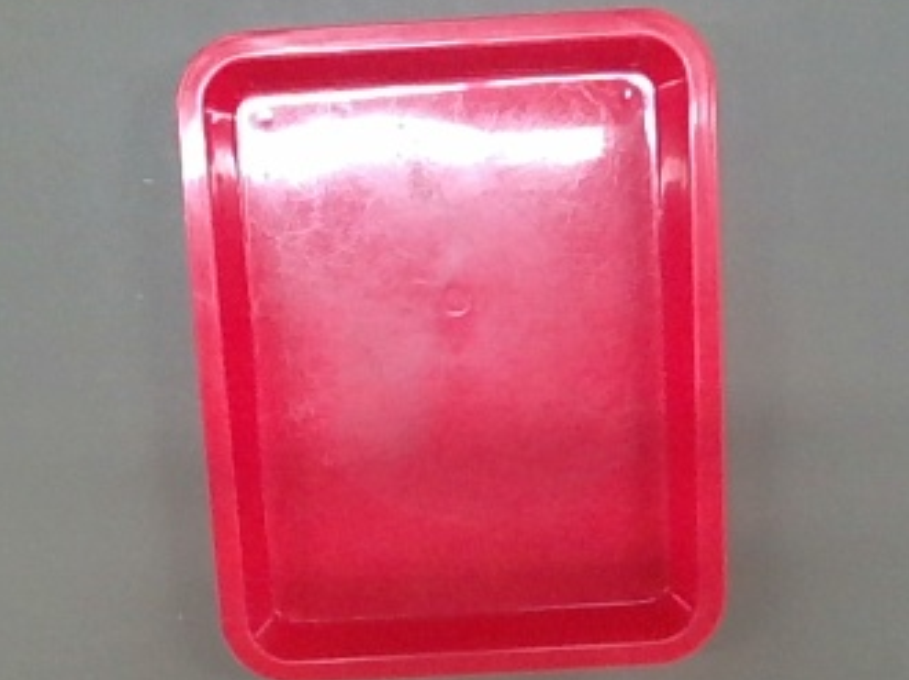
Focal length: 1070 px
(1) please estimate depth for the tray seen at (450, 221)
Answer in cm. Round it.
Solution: 56 cm
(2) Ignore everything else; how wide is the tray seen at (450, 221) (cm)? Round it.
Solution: 27 cm
